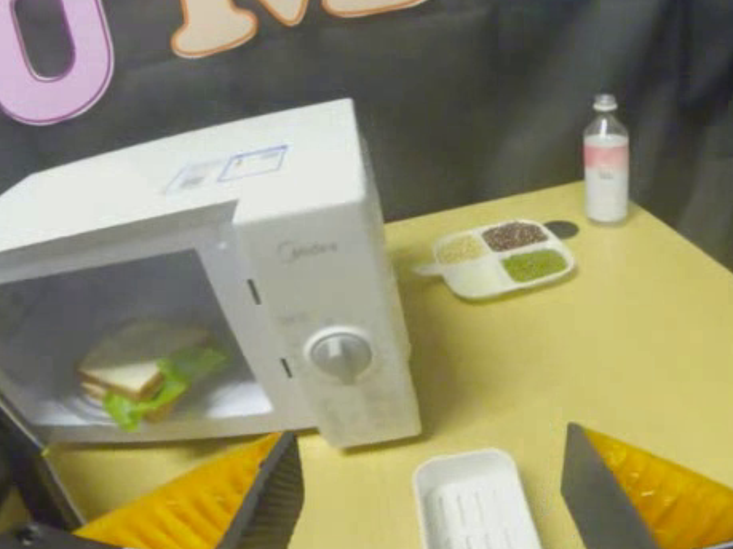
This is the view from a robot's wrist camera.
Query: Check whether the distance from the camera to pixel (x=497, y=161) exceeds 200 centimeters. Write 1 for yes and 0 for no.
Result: 0
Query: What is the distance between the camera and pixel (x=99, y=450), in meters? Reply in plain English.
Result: Pixel (x=99, y=450) lies at roughly 0.457 meters from the camera.
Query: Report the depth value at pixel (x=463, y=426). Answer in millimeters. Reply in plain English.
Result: The z-distance from the camera to pixel (x=463, y=426) is 414 millimeters.
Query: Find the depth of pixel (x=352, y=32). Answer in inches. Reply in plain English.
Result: Pixel (x=352, y=32) lies at roughly 24.0 inches from the camera.
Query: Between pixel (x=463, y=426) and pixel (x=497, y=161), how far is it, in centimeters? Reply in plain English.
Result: The distance separating pixel (x=497, y=161) and pixel (x=463, y=426) is roughly 48.3 centimeters.
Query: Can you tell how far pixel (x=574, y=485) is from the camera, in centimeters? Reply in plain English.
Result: From the lens, pixel (x=574, y=485) is about 12.9 centimeters away.
